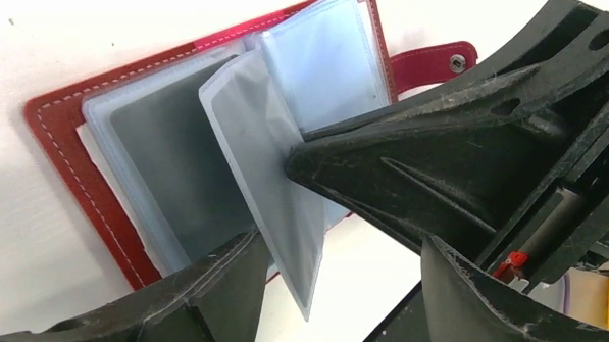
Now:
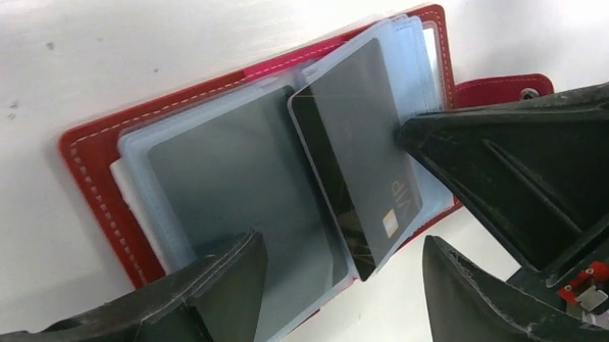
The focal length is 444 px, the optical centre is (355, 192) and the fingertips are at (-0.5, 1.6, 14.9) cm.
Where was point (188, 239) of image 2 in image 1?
[158, 206]
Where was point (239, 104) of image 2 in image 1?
[192, 71]
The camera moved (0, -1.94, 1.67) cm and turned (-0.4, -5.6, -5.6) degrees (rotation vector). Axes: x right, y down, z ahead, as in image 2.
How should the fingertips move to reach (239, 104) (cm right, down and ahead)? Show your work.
Match in image 1: (192, 71)
Lens distortion: small
Without the rotation = (192, 71) rotated by (0.4, 5.6, 5.6) degrees = (252, 58)
Disparity in y = 58 − 104 = -46 px
Pixels from centre = 58 − 192 = -134 px
Depth = (focal length × move down − pixels from centre × move ahead) / disparity = (444 × (-1.94) − (-134) × 1.67) / (-46) = (-861.36 − (-223.78)) / (-46) = -637.58 / (-46) = 13.9 cm
Right of the camera = (x − centre x) × depth / focal length = (239 − 355) × 13.9 / 444 = -3.6 cm
Down from the camera = (y − centre y) × depth / focal length = (104 − 192) × 13.9 / 444 = -2.8 cm
Offset = (right, down, depth) − fingertips = (-3.6, -2.8, 13.9) − (-0.5, 1.6, 14.9) = (-3.1, -4.4, -1.0) cm
Between the fingers? no
